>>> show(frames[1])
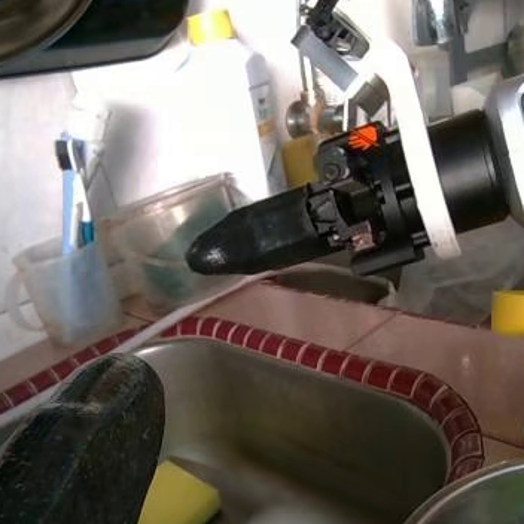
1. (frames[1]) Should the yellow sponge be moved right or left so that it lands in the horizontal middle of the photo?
Right.
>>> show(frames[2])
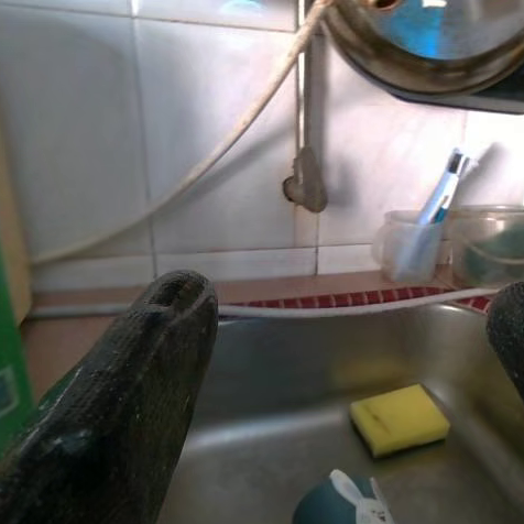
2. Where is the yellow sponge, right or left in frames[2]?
Right.
